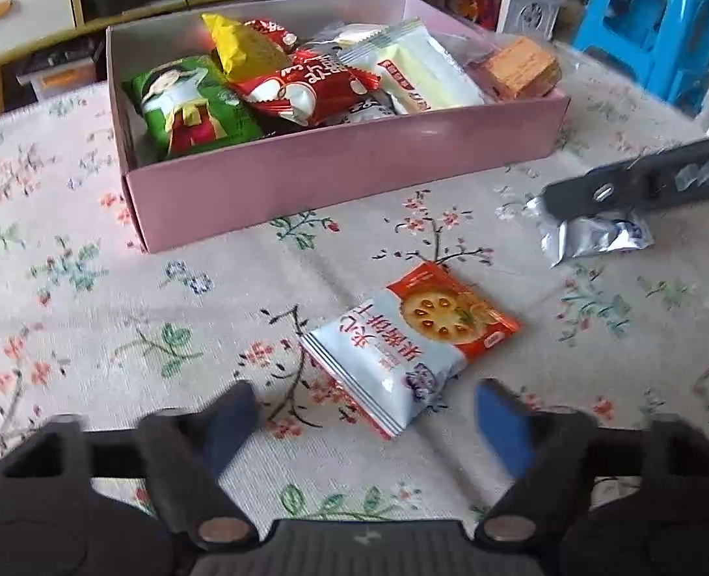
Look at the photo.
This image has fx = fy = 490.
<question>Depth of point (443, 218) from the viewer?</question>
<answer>0.238 m.</answer>
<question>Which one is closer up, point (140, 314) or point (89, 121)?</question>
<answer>Point (140, 314).</answer>
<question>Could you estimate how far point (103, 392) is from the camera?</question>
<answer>0.159 m.</answer>
